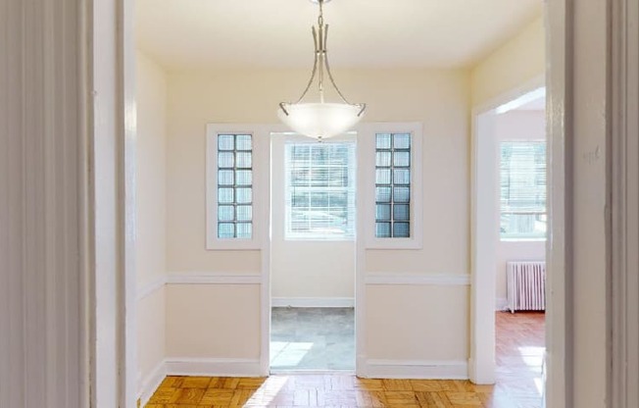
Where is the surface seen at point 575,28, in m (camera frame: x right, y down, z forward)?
(0.33, -0.22, 0.52)

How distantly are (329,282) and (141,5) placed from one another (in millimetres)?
4237

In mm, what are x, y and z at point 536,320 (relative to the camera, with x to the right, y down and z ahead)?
(2639, 1412, 5000)

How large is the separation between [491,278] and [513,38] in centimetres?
180

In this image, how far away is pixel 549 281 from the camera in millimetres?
596

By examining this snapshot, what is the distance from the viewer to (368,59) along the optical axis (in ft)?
10.3

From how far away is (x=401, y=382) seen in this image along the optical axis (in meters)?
3.34

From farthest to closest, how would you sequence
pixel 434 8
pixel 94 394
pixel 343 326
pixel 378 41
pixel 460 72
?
1. pixel 343 326
2. pixel 460 72
3. pixel 378 41
4. pixel 434 8
5. pixel 94 394

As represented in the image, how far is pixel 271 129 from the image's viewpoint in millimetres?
3422

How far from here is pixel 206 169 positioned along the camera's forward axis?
11.3 ft

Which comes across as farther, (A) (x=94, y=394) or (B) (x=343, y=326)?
(B) (x=343, y=326)

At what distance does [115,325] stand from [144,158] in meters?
2.60

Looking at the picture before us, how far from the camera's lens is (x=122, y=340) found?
0.62 meters

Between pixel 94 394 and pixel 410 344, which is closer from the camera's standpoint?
pixel 94 394

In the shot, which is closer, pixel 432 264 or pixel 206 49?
pixel 206 49

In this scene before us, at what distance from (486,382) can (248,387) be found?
1908mm

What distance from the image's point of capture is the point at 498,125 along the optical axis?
5.43 meters

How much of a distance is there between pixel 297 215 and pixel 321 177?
2.07 feet

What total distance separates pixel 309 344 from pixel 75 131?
13.1 feet

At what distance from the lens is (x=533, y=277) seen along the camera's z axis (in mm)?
5320

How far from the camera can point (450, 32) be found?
261cm

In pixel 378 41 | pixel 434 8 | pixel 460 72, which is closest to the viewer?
pixel 434 8

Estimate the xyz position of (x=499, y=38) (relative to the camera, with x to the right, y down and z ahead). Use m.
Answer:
(1.19, -1.09, 2.71)
